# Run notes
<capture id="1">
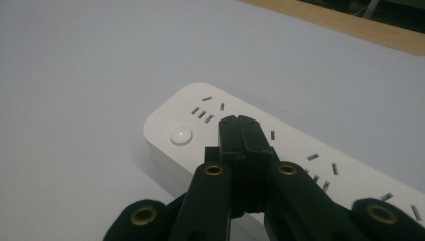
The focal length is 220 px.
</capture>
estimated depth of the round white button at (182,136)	0.147 metres
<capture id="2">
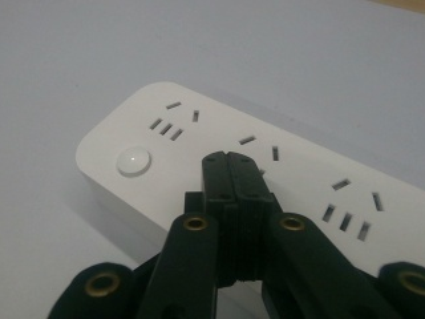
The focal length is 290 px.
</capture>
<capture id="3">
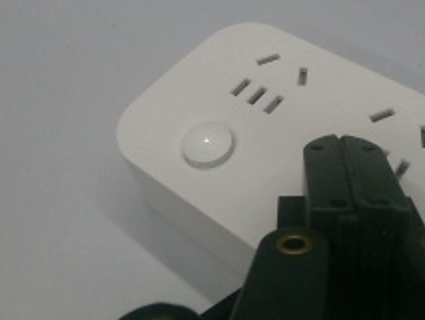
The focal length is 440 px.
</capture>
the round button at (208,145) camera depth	0.124 metres
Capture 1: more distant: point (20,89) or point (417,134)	Point (20,89)
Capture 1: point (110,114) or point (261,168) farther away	Point (110,114)
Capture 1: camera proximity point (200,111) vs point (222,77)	Point (200,111)
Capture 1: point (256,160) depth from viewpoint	0.075 metres
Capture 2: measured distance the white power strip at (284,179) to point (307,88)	0.101 metres
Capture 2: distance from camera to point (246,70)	0.210 metres
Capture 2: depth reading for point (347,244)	0.104 metres
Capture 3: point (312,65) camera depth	0.136 metres
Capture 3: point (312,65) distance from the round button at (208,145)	0.044 metres
